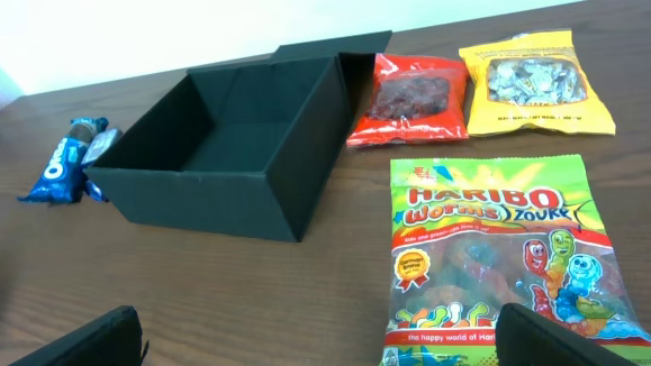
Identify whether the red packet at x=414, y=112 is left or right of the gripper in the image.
right
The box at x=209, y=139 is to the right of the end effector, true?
No
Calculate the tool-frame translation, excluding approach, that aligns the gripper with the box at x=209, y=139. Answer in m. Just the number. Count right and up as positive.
-0.132, -0.049
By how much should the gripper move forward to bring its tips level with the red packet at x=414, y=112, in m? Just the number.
0.280
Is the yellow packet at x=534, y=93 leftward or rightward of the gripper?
right
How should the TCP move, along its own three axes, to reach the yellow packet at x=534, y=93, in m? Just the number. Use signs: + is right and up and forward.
0.196, 0.024, 0.263
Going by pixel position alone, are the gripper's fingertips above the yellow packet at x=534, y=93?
No
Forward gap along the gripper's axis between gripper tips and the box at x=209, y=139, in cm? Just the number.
37.5
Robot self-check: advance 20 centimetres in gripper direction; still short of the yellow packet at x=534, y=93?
Yes
